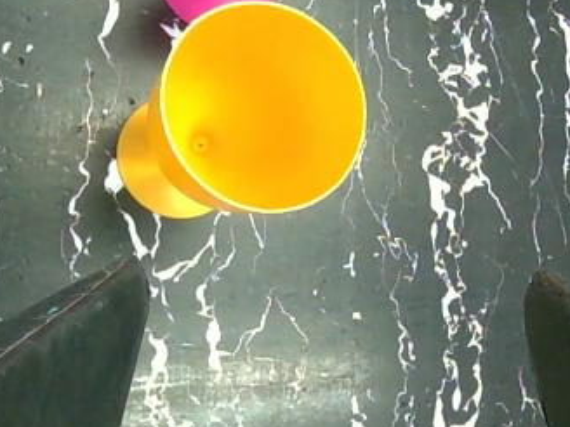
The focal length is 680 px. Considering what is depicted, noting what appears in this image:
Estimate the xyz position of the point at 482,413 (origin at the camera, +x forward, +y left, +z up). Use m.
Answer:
(0.485, -0.142, -0.145)

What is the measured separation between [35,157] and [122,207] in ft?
0.18

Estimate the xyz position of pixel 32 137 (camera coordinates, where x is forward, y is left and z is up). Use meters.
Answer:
(0.391, 0.140, 0.042)

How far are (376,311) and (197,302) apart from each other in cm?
12.2

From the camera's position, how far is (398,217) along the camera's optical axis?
0.47m

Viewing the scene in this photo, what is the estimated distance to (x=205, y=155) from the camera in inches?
14.68

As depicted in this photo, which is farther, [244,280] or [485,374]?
[485,374]

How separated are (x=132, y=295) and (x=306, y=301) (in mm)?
306

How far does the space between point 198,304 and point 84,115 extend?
13.0 cm

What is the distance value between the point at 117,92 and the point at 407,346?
0.25 m

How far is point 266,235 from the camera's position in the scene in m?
0.43

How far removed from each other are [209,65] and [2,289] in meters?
0.18

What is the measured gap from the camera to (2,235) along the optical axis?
38.4cm

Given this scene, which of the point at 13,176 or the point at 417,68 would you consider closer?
the point at 13,176

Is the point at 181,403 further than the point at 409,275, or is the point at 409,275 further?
the point at 409,275

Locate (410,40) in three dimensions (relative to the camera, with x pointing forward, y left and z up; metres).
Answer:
(0.476, -0.090, 0.123)

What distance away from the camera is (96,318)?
0.12 meters

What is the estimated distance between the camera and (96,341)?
4.86 inches

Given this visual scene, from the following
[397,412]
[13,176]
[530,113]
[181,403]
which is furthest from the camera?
[530,113]

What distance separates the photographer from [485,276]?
1.610ft

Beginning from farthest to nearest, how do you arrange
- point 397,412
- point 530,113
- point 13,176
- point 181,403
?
1. point 530,113
2. point 397,412
3. point 181,403
4. point 13,176

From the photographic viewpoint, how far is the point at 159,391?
1.345 feet

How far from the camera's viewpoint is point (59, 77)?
1.300 feet
